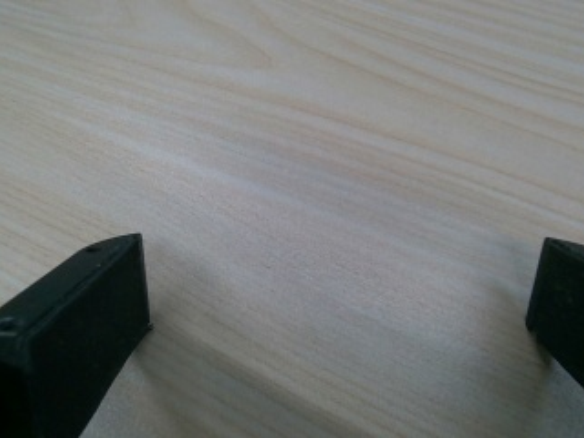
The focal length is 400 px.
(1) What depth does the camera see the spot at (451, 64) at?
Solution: I'd estimate 6.9 in.
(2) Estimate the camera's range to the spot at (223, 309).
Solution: The camera is 5.2 in from the spot at (223, 309).
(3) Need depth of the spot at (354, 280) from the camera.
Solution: Depth: 5.3 in.
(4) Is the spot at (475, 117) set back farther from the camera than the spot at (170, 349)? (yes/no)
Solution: Yes
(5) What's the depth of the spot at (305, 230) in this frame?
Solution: Around 5.6 in.
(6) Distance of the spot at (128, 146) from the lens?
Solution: Somewhere near 6.4 in.
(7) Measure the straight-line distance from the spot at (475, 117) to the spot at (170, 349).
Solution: Approximately 5.7 in.
